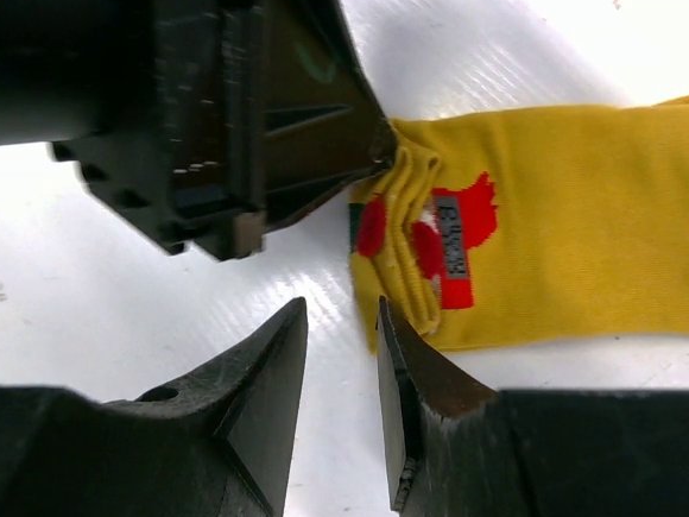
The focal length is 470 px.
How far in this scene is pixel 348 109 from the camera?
0.454 ft

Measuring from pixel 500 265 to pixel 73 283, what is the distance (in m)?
0.188

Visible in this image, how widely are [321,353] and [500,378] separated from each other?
6.9 cm

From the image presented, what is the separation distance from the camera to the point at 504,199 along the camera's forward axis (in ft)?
0.520

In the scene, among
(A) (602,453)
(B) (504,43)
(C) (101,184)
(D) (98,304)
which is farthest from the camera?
(D) (98,304)

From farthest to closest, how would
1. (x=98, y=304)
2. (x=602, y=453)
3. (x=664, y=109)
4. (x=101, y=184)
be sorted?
(x=98, y=304), (x=664, y=109), (x=101, y=184), (x=602, y=453)

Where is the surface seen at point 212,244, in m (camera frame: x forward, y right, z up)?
(0.086, -0.024, 0.003)

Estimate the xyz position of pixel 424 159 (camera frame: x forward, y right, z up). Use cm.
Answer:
(16.4, 2.8, 3.5)

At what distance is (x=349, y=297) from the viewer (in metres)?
0.183

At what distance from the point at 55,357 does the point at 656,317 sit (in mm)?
247

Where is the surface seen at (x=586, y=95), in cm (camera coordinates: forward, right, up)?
(16.3, 8.6, 5.8)

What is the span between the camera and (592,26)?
162 mm

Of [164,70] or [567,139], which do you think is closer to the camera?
[164,70]

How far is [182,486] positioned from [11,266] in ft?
0.729

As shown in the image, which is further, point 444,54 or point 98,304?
point 98,304

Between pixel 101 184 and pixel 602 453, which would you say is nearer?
pixel 602 453

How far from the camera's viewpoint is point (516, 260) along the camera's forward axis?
0.516 ft

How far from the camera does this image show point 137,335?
0.208 meters

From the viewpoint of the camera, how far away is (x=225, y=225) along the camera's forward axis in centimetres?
8.4

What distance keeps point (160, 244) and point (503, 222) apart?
111 mm

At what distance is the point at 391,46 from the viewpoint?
0.594 ft

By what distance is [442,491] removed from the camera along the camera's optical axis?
0.163 feet

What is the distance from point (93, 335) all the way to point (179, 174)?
16.7 centimetres
